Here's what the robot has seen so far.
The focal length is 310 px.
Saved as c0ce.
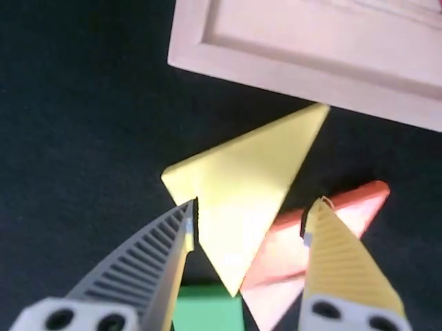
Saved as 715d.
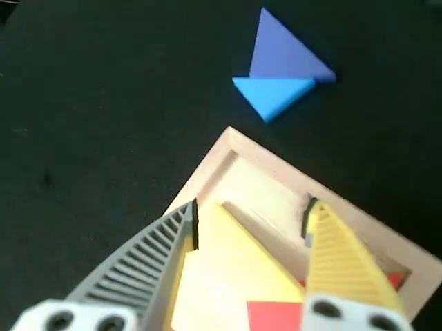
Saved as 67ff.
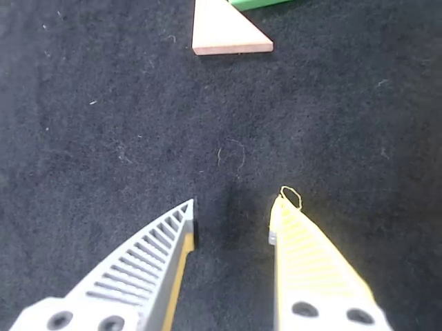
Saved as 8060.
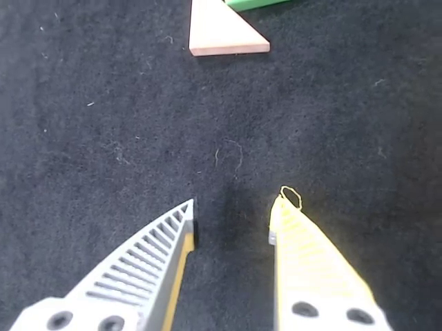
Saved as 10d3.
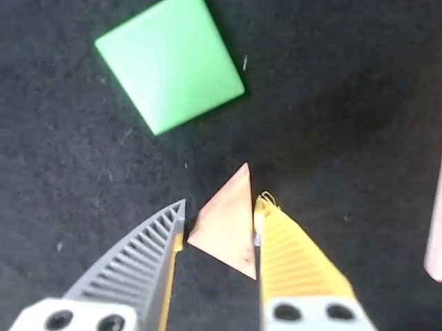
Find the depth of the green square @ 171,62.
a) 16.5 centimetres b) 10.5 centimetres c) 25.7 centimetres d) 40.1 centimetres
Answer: b)
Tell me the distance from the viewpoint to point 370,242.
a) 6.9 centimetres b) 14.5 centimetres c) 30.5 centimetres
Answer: b)
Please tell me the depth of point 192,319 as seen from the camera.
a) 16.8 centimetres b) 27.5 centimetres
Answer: a)
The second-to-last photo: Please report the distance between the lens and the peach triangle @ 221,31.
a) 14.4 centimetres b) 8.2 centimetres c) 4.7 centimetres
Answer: a)
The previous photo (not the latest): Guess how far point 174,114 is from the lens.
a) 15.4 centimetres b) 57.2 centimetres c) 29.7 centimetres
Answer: a)
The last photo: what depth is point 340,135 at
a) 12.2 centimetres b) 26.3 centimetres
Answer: a)
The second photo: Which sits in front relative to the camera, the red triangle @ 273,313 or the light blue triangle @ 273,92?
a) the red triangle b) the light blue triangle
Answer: a)
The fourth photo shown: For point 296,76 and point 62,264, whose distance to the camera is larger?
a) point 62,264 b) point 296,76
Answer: a)
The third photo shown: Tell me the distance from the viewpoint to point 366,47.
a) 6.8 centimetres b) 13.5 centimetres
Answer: b)
